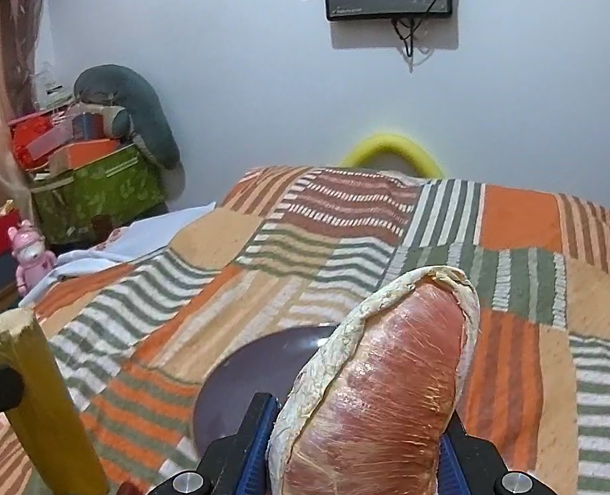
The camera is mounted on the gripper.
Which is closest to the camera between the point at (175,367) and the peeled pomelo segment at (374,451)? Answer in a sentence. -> Pretty sure it's the peeled pomelo segment at (374,451).
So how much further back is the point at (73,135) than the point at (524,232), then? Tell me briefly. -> 949 mm more distance.
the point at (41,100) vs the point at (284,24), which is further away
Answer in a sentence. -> That's the point at (41,100).
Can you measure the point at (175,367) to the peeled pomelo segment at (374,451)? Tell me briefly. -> 315 mm
